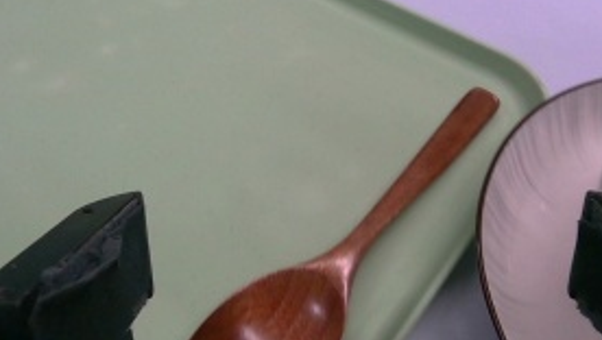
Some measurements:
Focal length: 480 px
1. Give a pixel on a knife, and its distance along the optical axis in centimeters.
Can't see any knife
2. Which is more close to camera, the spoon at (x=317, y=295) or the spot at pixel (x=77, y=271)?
The spot at pixel (x=77, y=271)
